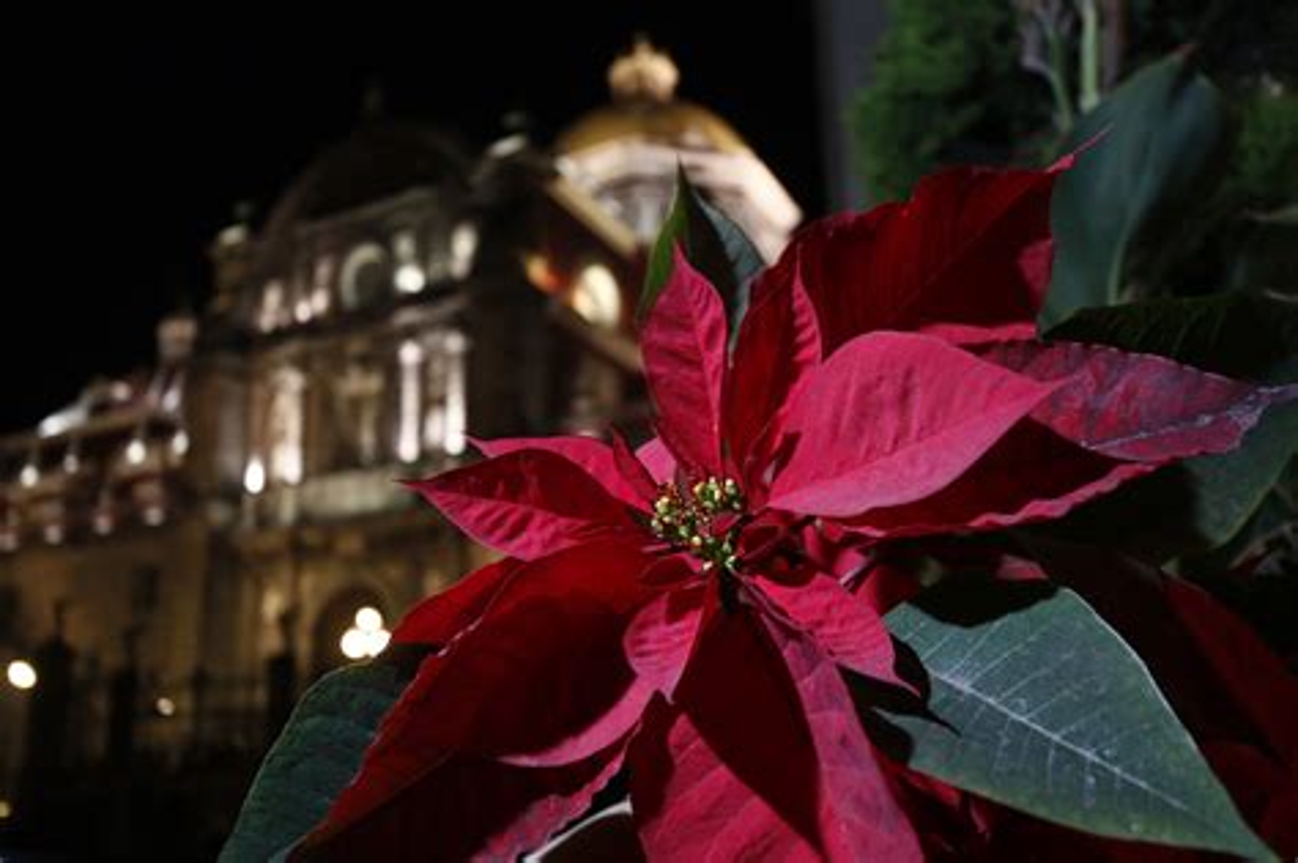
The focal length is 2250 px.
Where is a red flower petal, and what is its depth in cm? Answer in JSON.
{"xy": [524, 699], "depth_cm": 63.9}
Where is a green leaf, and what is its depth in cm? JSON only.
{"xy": [1129, 176], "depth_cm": 90.0}
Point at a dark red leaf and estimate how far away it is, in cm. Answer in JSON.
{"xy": [1009, 489], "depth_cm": 63.4}
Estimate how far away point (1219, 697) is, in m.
0.673
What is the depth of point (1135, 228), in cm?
91.0
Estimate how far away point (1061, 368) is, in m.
0.647
